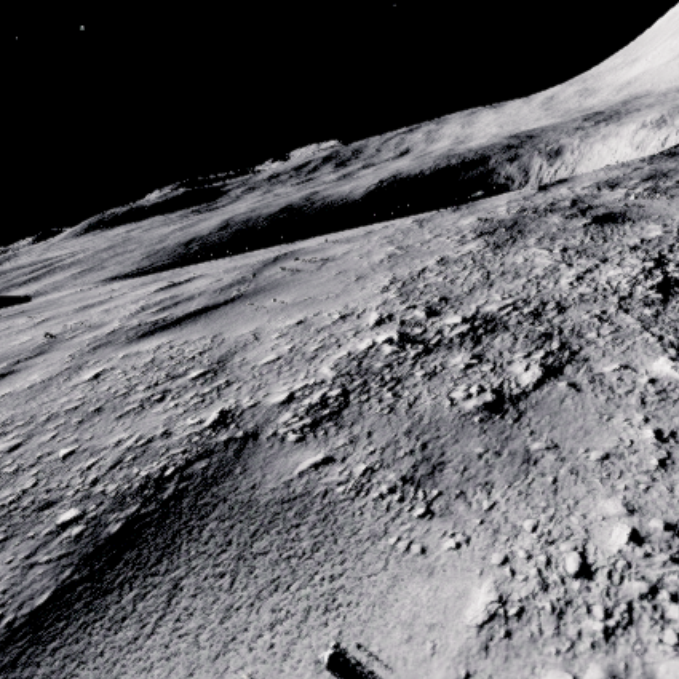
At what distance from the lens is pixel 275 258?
5.37 metres

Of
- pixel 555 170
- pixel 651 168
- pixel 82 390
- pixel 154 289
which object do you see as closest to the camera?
pixel 82 390

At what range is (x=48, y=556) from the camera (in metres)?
1.34

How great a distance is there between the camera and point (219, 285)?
464 cm

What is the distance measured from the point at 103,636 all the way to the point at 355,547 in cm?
51

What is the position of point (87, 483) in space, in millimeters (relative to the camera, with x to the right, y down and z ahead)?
(-795, 441, 1653)

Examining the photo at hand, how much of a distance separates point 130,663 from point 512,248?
2.77m

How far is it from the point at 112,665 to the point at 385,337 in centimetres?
147

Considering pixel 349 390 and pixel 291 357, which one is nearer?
pixel 349 390

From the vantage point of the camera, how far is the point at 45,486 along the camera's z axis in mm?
1709

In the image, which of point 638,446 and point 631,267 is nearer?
point 638,446

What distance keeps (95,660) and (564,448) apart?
1031 mm

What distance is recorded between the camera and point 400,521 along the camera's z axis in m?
1.12

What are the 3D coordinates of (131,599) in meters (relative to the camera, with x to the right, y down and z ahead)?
(-0.43, 0.53, 1.12)

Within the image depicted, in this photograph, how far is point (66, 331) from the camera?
4412 mm

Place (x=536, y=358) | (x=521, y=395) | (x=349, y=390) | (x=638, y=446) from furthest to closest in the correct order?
(x=349, y=390) > (x=536, y=358) > (x=521, y=395) > (x=638, y=446)

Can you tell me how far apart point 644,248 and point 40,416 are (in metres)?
2.93

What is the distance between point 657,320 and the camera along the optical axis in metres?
1.68

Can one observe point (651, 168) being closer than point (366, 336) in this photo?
No

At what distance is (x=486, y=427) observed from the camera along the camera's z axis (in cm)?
136

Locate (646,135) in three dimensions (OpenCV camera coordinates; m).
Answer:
(41.01, -27.56, 66.55)

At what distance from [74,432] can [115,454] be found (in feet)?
1.41

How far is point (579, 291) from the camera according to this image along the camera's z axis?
6.89ft
